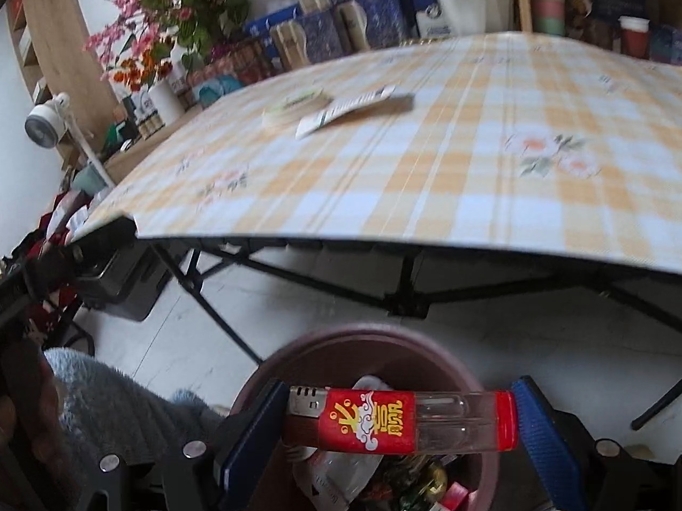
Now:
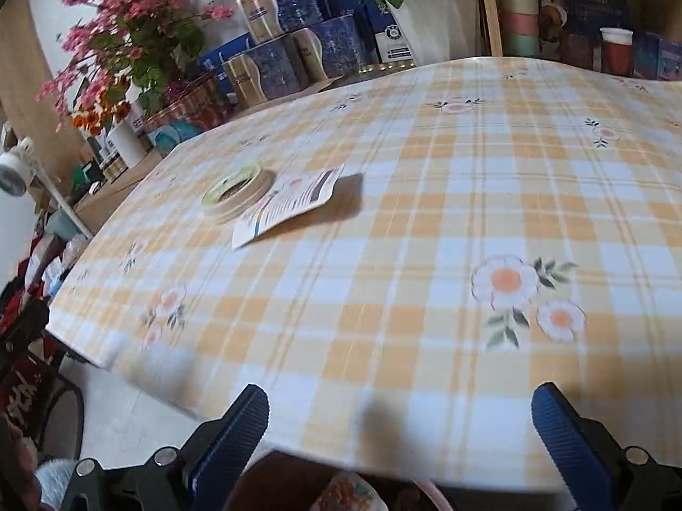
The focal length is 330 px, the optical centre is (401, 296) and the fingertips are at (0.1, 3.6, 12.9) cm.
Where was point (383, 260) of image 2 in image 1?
[434, 133]
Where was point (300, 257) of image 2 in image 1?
[362, 134]
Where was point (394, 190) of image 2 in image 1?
[441, 102]
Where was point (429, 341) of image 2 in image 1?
[475, 170]
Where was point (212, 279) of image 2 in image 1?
[277, 155]
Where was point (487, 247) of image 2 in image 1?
[518, 127]
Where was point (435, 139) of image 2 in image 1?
[473, 78]
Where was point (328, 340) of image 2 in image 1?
[390, 172]
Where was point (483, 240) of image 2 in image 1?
[514, 124]
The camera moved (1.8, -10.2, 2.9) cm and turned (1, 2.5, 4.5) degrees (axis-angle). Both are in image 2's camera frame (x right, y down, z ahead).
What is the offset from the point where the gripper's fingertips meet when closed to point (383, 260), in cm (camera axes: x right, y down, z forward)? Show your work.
In image 1: (434, 133)
Lens distortion: too large to triangulate
Depth ≈ 20.7 cm
Right of the camera = (x - centre x) * depth / focal length = (383 - 401) * 20.7 / 330 = -1.1 cm
Down from the camera = (y - centre y) * depth / focal length = (260 - 296) * 20.7 / 330 = -2.3 cm
From the fingertips = (right, down, depth) - fingertips = (-1.1, -2.3, 20.7) - (0.1, 3.6, 12.9) = (-1.2, -5.9, 7.8) cm
Between the fingers? no
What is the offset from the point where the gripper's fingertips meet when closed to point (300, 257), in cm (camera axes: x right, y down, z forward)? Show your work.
In image 1: (362, 134)
Lens distortion: too large to triangulate
Depth ≈ 22.7 cm
Right of the camera ≈ -7.3 cm
Down from the camera ≈ -2.8 cm
From the fingertips = (right, down, depth) - fingertips = (-7.3, -2.8, 22.7) - (0.1, 3.6, 12.9) = (-7.4, -6.4, 9.8) cm
Between the fingers? no
